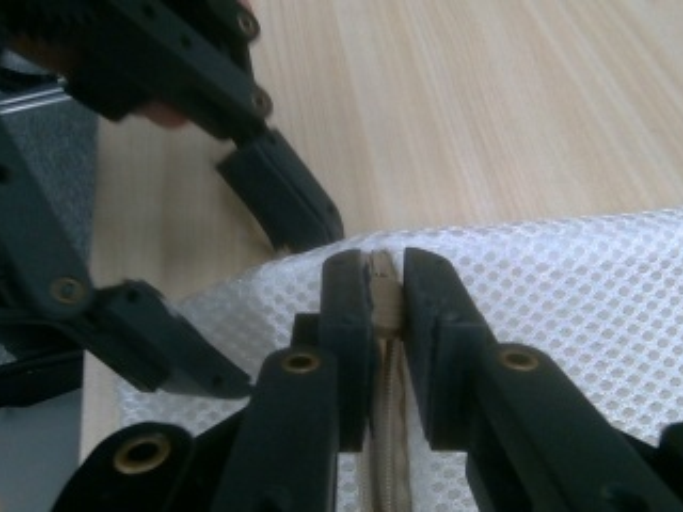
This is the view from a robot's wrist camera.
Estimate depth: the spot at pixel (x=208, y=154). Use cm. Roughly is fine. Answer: 17
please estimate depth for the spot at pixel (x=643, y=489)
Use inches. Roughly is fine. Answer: 2
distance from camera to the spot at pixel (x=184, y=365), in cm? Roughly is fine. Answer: 11
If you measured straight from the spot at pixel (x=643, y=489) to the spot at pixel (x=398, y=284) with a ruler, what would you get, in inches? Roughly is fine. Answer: 2
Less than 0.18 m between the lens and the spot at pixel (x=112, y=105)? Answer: Yes.
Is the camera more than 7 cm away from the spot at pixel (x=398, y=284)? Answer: Yes.
